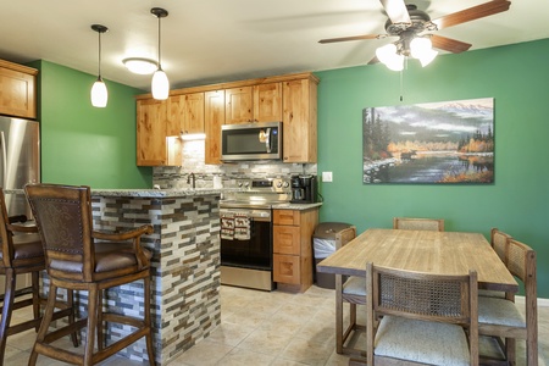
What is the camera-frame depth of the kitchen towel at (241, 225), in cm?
355.7
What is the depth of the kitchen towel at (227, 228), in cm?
361.9
